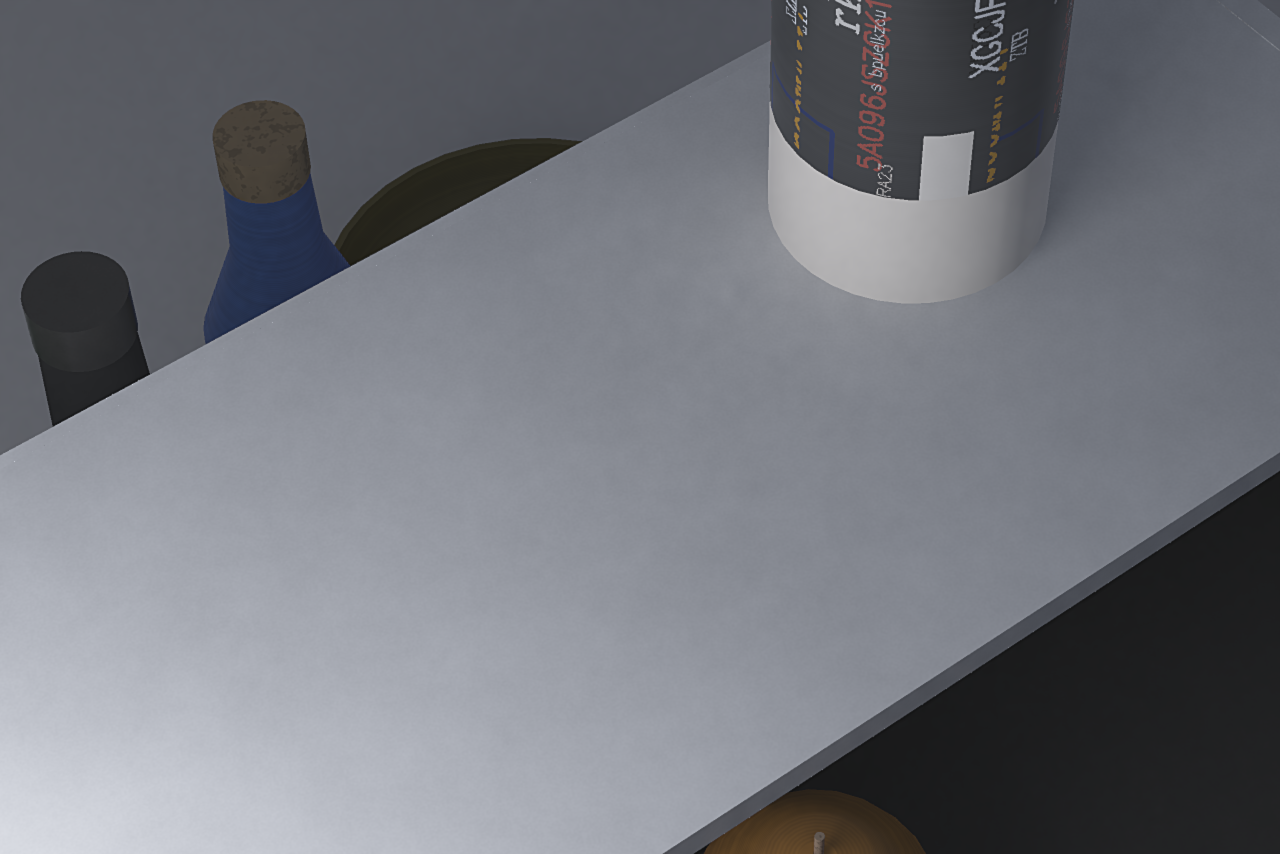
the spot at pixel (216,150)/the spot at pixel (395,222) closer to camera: the spot at pixel (216,150)
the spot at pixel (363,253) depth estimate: 1.200 metres
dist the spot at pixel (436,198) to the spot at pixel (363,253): 0.041 metres
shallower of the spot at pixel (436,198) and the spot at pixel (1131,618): the spot at pixel (1131,618)
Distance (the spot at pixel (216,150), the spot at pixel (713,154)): 0.206 metres
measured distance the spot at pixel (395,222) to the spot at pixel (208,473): 0.453 metres
